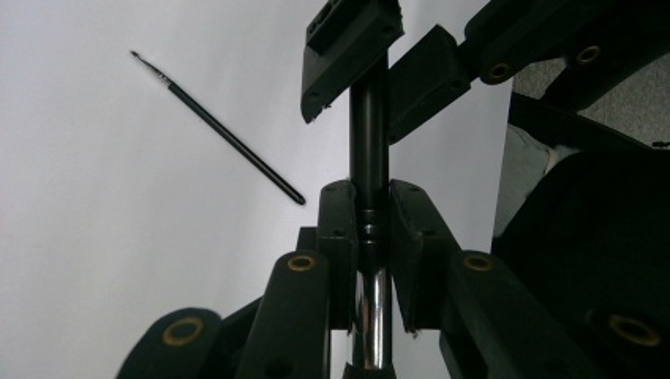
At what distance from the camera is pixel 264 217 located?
0.208 m

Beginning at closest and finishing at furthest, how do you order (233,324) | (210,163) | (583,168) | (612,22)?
(233,324), (612,22), (210,163), (583,168)

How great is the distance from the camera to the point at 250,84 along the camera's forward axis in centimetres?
22.4

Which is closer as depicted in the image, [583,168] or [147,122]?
[147,122]

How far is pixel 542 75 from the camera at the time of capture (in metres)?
1.015

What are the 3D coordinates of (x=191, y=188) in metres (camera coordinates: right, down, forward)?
(-0.087, 0.000, 0.209)

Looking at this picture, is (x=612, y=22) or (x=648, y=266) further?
(x=648, y=266)

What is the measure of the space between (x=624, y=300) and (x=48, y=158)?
382 mm

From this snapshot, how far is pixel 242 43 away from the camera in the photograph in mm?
228

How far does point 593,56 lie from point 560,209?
262 mm

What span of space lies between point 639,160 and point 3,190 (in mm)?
467

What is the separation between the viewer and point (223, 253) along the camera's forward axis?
20.3cm

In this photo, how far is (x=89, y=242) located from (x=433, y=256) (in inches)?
8.20

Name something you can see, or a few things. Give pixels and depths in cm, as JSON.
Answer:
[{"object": "slim round handle", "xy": [368, 125], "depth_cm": 8.8}, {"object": "chrome ferrule", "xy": [372, 316], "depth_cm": 8.9}]

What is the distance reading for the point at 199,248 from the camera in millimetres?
202

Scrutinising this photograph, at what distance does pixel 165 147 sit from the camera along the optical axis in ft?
0.696

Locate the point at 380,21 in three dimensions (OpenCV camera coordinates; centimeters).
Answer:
(0.9, -3.4, 6.9)

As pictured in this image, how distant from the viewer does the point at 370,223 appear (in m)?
0.089
